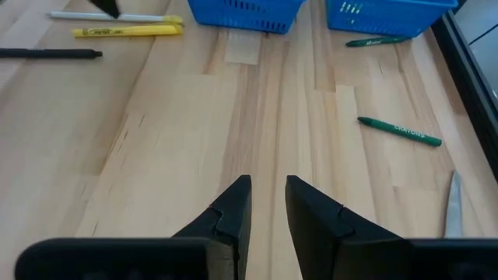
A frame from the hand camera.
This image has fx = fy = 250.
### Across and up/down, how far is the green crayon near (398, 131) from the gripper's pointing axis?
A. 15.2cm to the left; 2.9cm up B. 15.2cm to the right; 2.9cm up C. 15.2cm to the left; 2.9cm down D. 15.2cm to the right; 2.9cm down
D. 15.2cm to the right; 2.9cm down

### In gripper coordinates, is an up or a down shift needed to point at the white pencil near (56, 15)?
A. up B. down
A. up

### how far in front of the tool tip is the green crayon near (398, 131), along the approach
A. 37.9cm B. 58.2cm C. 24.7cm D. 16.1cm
D. 16.1cm

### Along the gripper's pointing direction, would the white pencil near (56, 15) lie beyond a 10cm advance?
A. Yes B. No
A. Yes

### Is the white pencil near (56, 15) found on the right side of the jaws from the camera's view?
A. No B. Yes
A. No

